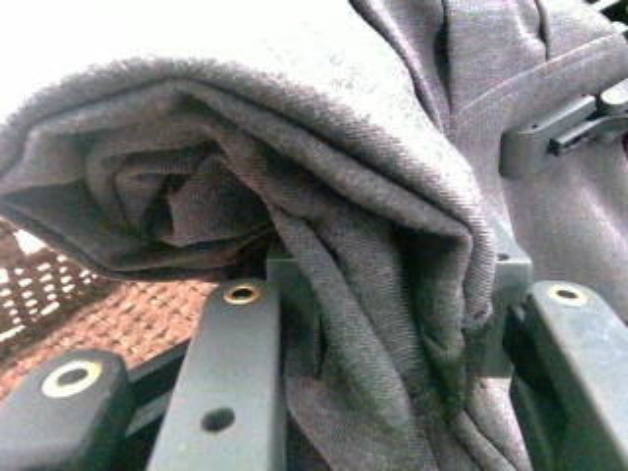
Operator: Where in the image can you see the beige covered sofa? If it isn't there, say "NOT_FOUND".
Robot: NOT_FOUND
Operator: Where in the image can you see the cloth? If it isn't there, say "NOT_FOUND".
Robot: [369, 246]
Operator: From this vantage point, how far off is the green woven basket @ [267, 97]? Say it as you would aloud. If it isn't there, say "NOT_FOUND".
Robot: NOT_FOUND
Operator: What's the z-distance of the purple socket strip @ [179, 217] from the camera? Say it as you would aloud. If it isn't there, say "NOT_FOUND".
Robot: NOT_FOUND
Operator: Can you tell how far the spot at pixel [550, 130] is from the camera? Say it as you would aloud.
Robot: sixteen centimetres
